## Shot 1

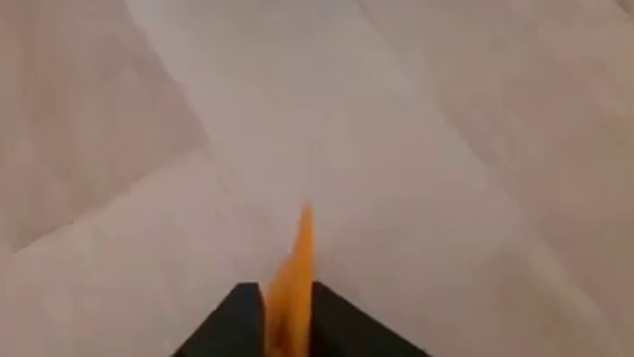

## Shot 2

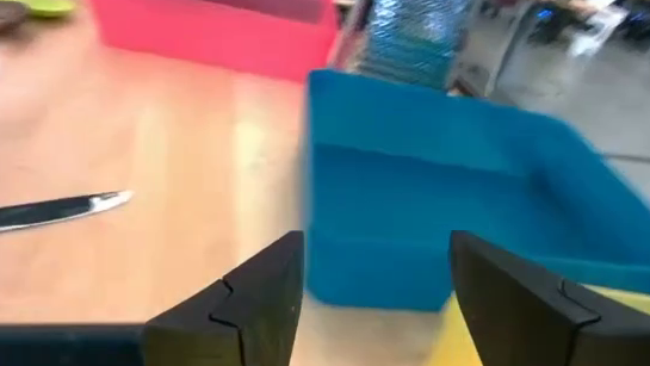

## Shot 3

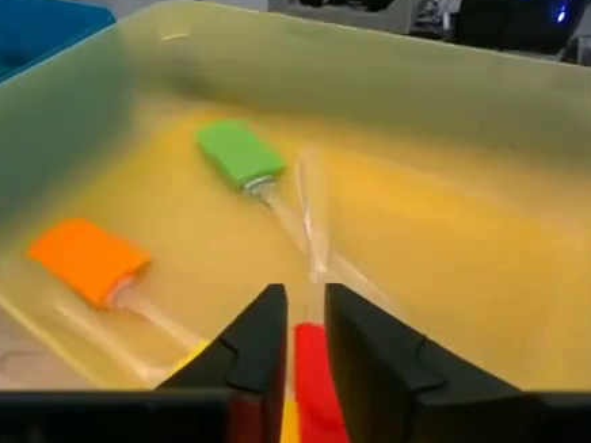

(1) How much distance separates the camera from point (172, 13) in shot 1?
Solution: 130 mm
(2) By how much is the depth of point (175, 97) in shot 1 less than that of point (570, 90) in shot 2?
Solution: 3210 mm
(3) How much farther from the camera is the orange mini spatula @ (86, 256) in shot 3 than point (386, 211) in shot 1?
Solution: 82 mm
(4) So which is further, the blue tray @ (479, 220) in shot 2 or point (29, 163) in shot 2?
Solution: the blue tray @ (479, 220) in shot 2
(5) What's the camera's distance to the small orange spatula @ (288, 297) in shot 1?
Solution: 102 mm
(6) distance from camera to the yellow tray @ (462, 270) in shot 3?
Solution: 192 mm
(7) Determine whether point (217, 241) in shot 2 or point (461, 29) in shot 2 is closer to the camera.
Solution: point (217, 241) in shot 2
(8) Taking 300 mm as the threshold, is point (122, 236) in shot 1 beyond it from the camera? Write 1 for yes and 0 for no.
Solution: 0
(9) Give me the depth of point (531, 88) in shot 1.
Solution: 128 mm
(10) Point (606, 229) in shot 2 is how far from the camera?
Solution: 296 mm
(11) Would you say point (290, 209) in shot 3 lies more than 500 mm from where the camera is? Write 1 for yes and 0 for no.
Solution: 0
